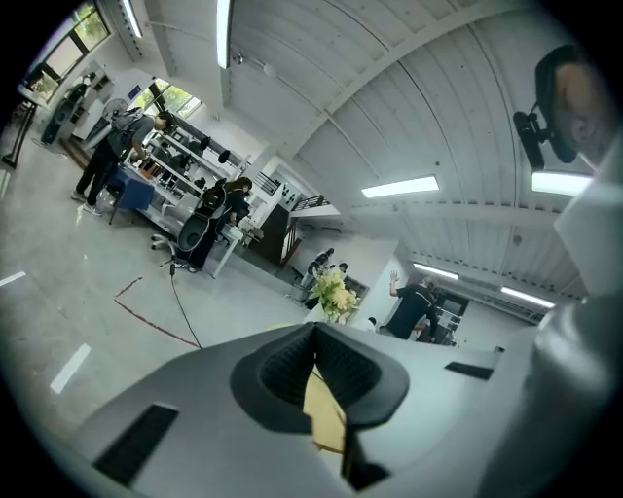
- How far does the camera sit from the surface at (345, 163) in metres? Answer in a sentence.
- The z-distance from the camera to the surface at (345, 163) is 2.46 m.
- Estimate the camera's range to the surface at (245, 271). I need it in metres. Answer in a sentence.
- The surface at (245, 271) sits 3.09 m from the camera.
- Depth to the surface at (430, 145), please. I need it in metres. Answer in a sentence.
- From the look of it, the surface at (430, 145) is 1.21 m from the camera.
- Please tell me the depth of the surface at (418, 154) as seen from the camera. I need it in metres. Answer in a sentence.
- The distance from the camera to the surface at (418, 154) comes out to 1.43 m.
- Where along the depth axis is the surface at (221, 241), counting from the camera in metres? Answer in a sentence.
- The range from the camera to the surface at (221, 241) is 3.11 m.
- quick q: the surface at (419, 140) farther from cam than the surface at (443, 308)?
- no
- I need the actual distance from the surface at (443, 308) to the surface at (419, 140), not the on-screen one. I need it in metres. Answer in a sentence.
- The segment joining the surface at (443, 308) and the surface at (419, 140) has a length of 4.80 m.
